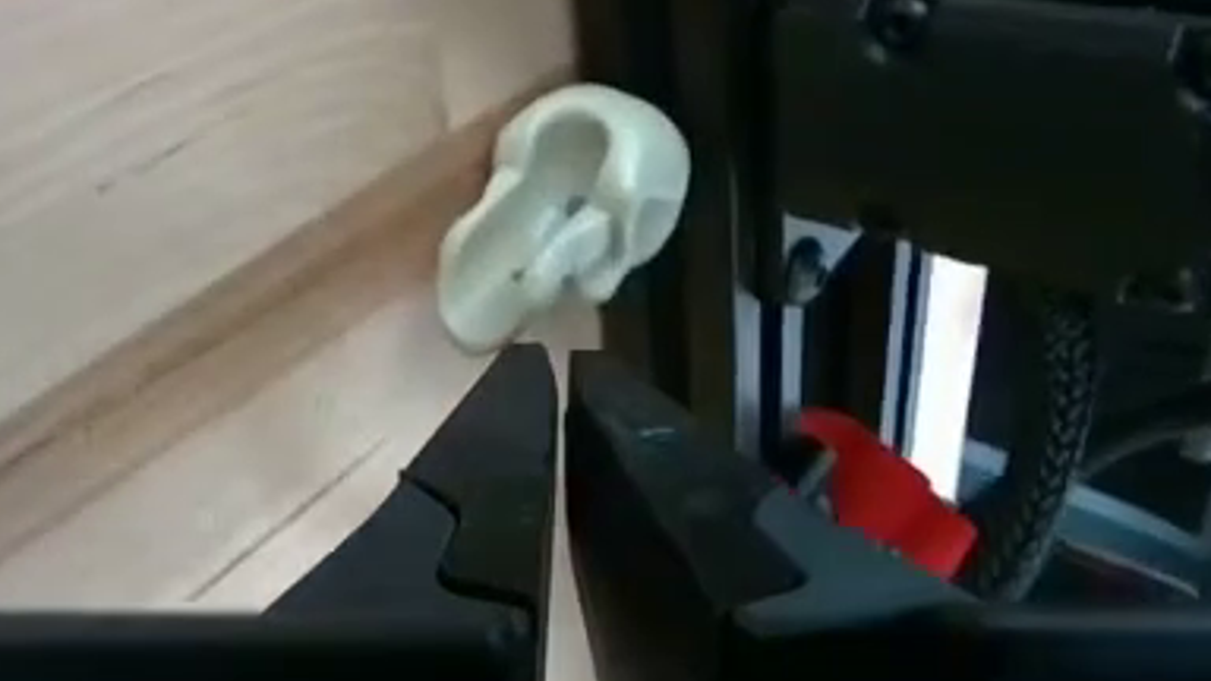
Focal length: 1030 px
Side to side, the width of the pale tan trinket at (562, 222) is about 1.9 cm.
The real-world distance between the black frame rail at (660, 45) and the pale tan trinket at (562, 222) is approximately 2.4 cm.
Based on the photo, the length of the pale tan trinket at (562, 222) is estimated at 3.1 cm.
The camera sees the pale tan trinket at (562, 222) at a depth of 10.4 cm.
